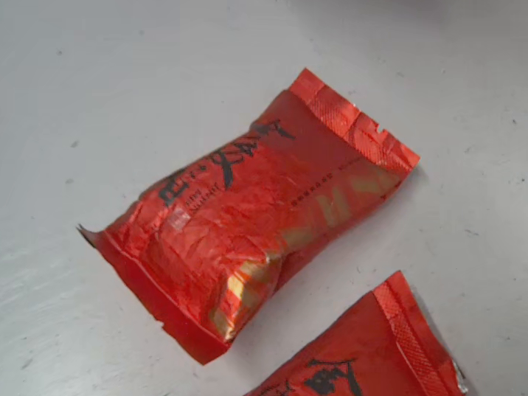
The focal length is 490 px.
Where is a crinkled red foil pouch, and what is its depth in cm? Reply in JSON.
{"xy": [233, 222], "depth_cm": 14.3}
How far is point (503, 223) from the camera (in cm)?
17.5
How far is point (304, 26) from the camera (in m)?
0.201
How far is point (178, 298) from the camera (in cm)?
14.1
